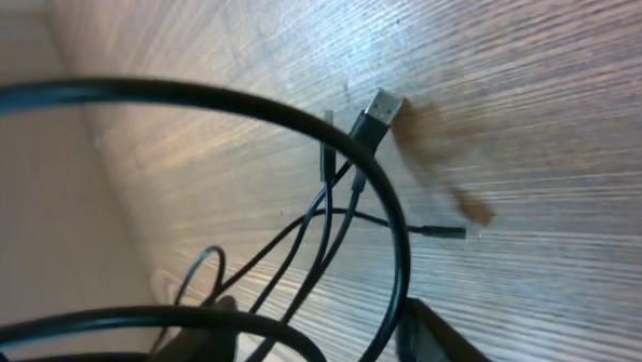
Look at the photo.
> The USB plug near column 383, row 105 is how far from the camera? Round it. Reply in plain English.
In this image, the depth of the USB plug near column 383, row 105 is roughly 18 cm.
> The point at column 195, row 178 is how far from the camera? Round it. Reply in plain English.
In this image, the depth of the point at column 195, row 178 is roughly 41 cm.
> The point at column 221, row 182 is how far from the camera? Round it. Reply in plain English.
In this image, the depth of the point at column 221, row 182 is roughly 36 cm.
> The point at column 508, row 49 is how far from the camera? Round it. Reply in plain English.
In this image, the depth of the point at column 508, row 49 is roughly 14 cm.
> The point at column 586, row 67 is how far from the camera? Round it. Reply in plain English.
In this image, the depth of the point at column 586, row 67 is roughly 13 cm.
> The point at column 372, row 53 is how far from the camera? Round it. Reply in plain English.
In this image, the depth of the point at column 372, row 53 is roughly 19 cm.
